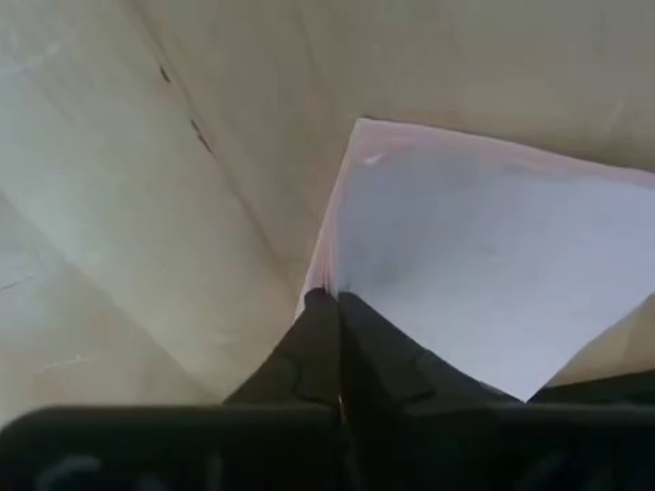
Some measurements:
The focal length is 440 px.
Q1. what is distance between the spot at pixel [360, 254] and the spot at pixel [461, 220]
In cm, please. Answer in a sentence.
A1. The 3D distance between the spot at pixel [360, 254] and the spot at pixel [461, 220] comes to 2.4 centimetres.

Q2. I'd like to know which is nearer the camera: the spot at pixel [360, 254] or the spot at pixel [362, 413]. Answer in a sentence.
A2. Between the spot at pixel [360, 254] and the spot at pixel [362, 413], the one more in the foreground is the spot at pixel [362, 413].

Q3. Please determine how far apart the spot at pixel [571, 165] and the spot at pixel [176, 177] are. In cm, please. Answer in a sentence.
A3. The real-world distance between the spot at pixel [571, 165] and the spot at pixel [176, 177] is approximately 7.9 centimetres.

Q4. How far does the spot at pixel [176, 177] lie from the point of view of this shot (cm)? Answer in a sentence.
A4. Looking through the camera, the spot at pixel [176, 177] is about 8.5 centimetres away.

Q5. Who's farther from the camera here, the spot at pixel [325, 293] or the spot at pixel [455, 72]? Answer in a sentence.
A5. Comparing how far the spot at pixel [325, 293] and the spot at pixel [455, 72] are from the camera, the farther is the spot at pixel [325, 293].

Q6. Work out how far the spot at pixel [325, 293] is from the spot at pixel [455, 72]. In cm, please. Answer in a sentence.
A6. The Euclidean distance from the spot at pixel [325, 293] to the spot at pixel [455, 72] measures 5.2 centimetres.

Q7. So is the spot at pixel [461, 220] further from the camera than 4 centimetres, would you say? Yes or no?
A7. yes

